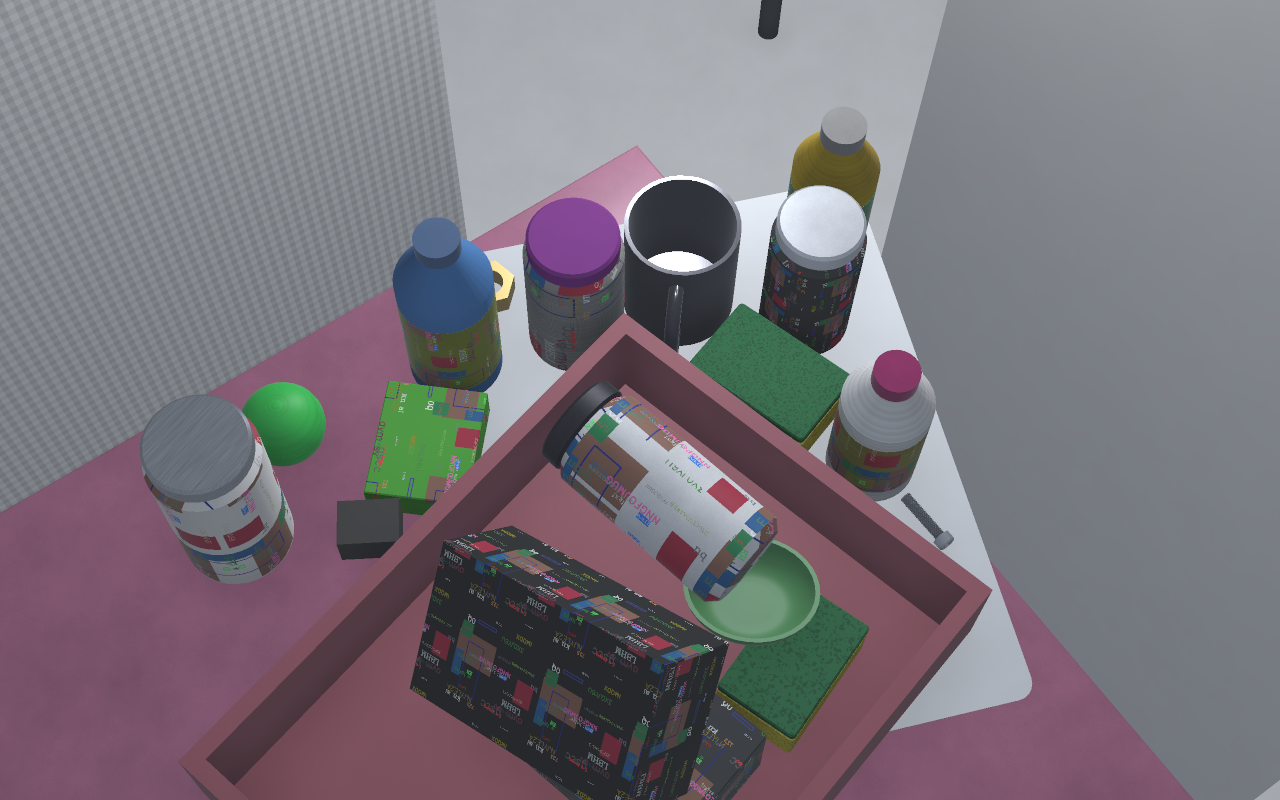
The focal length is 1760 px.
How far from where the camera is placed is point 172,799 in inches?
43.15

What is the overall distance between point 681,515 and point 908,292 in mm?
840

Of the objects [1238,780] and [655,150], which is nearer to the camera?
[1238,780]

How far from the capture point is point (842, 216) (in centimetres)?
114.2

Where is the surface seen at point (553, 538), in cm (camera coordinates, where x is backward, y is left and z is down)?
(-117.5, 5.8, 9.2)

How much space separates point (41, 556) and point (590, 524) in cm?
36.4

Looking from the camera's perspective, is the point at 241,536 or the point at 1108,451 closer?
the point at 241,536

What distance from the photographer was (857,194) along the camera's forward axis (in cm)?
117.8

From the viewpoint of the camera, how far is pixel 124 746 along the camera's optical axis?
1.111 meters

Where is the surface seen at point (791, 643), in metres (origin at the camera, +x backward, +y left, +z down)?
(-1.106, -0.095, 0.153)

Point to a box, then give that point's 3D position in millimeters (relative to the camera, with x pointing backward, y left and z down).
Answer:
(425, 443), at (-1178, 143, 29)

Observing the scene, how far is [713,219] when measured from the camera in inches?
48.17

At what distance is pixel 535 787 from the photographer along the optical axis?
109.9 centimetres

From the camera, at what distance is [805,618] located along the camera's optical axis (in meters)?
1.087

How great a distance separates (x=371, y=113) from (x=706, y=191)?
0.572 m

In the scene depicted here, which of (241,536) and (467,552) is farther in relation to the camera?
(241,536)

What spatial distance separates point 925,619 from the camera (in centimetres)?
115.3

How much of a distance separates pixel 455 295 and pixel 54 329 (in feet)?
2.181
